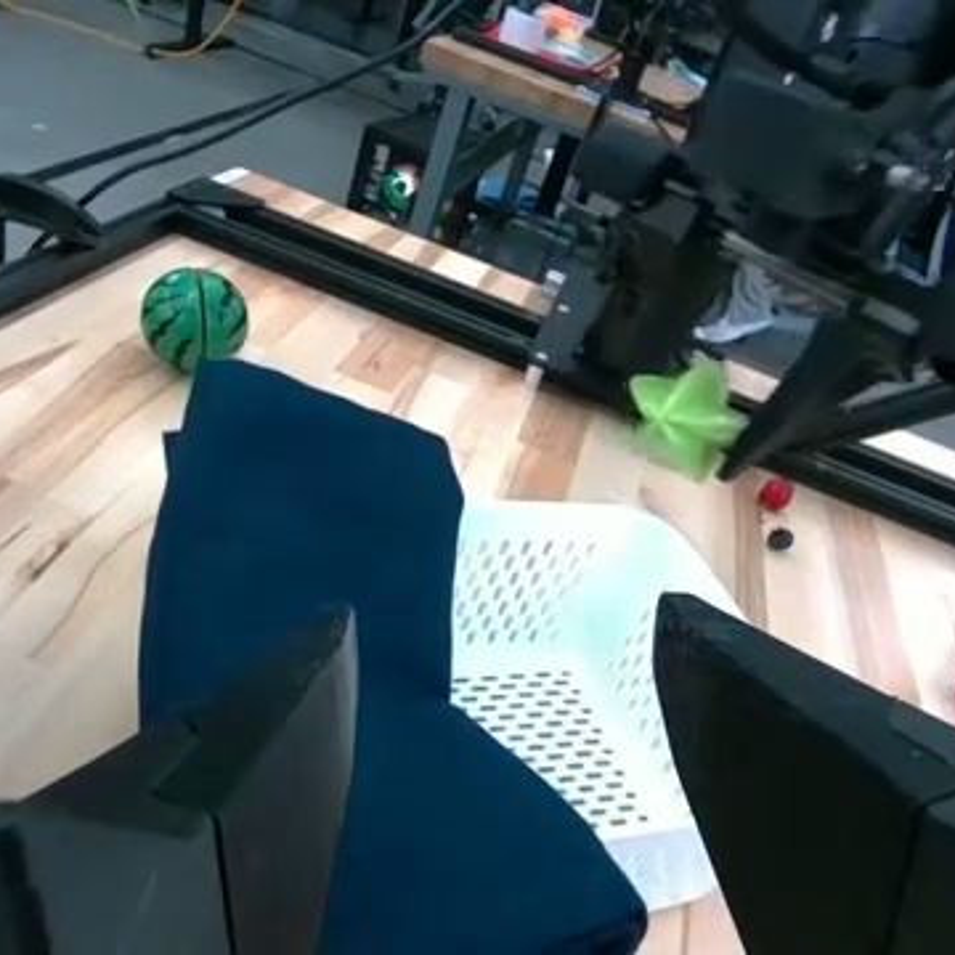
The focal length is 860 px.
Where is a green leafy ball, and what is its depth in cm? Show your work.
Location: (192, 301)
Edge pixels: (144, 336), (240, 296)
Size in the image = √((240 - 144)² + (336 - 296)²) = 104 px
Actual size ≈ 6.2 cm
Depth = focal length × actual size / size in the image = 860 × 6.2 / 104 = 51.3 cm
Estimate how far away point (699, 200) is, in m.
0.34
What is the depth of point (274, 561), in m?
0.29
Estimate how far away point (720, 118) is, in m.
0.28
